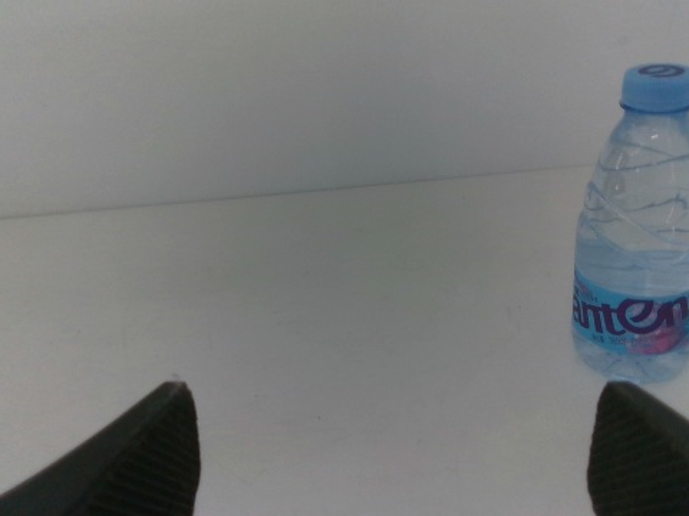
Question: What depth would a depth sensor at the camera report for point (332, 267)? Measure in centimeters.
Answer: 49.9cm

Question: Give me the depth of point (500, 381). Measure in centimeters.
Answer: 36.6cm

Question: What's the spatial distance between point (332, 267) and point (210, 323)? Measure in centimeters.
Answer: 10.4cm

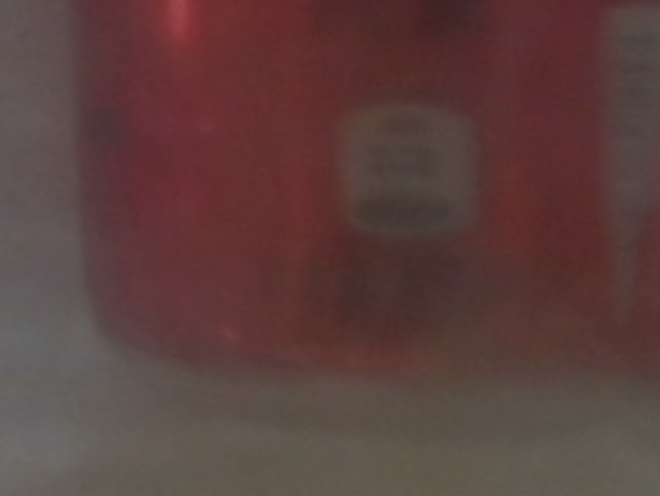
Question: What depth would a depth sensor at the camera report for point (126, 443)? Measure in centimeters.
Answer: 19.5cm

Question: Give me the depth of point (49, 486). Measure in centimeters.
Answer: 18.6cm

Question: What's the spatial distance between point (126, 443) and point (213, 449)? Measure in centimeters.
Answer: 1.4cm

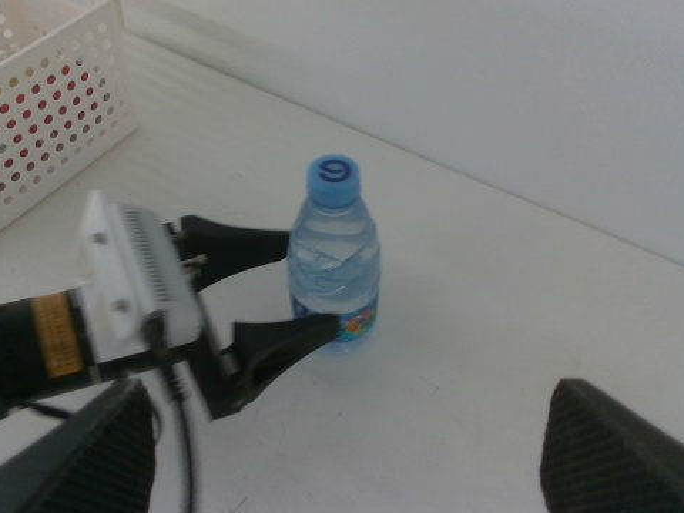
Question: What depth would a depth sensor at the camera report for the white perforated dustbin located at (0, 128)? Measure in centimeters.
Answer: 49.3cm

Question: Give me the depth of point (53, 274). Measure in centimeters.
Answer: 52.2cm

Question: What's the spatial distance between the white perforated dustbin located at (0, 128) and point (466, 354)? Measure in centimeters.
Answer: 39.8cm

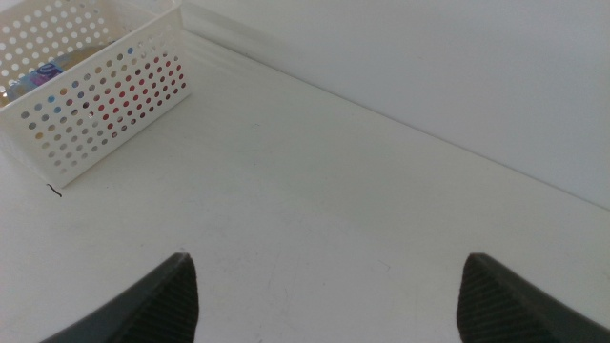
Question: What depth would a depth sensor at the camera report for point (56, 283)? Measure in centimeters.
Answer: 46.0cm

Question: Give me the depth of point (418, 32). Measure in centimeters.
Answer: 50.7cm

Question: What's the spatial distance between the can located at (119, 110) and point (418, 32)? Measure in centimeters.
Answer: 38.1cm

